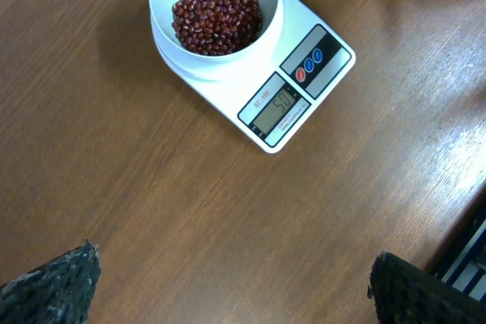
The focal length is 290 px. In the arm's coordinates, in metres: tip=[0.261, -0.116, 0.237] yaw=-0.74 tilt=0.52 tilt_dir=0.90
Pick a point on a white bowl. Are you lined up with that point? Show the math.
White bowl: pixel (210, 67)
Where the gripper would land: (246, 204)
Error right in the image ≈ -0.039 m
Error up in the image ≈ 0.147 m
Image right, in the arm's axes = (cos(yaw), sin(yaw)) = (cos(-0.74), sin(-0.74)) = (0.738, -0.674)
Image up, in the arm's axes = (-sin(yaw), cos(yaw)) = (0.674, 0.738)
Move = error right × image right + error up × image up = -0.039 × (0.738, -0.674) + 0.147 × (0.674, 0.738) = (0.070, 0.135) m
New position = tip + move = (0.261, -0.116) + (0.070, 0.135) = (0.331, 0.019) m
Distance to move = √(0.070² + 0.135²) = 0.152 m
Lined up (within 0.02 m)? 0.152 ≥ 0.02, so no
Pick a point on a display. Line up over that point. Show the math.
Display: pixel (282, 103)
Where the gripper would land: (246, 204)
Error right in the image ≈ 0.039 m
Error up in the image ≈ 0.116 m
Image right, in the arm's axes = (cos(yaw), sin(yaw)) = (cos(-0.74), sin(-0.74)) = (0.738, -0.674)
Image up, in the arm's axes = (-sin(yaw), cos(yaw)) = (0.674, 0.738)
Move = error right × image right + error up × image up = 0.039 × (0.738, -0.674) + 0.116 × (0.674, 0.738) = (0.107, 0.059) m
New position = tip + move = (0.261, -0.116) + (0.107, 0.059) = (0.368, -0.057) m
Distance to move = √(0.107² + 0.059²) = 0.122 m
Lined up before moving (within 0.02 m)? 0.122 ≥ 0.02, so no
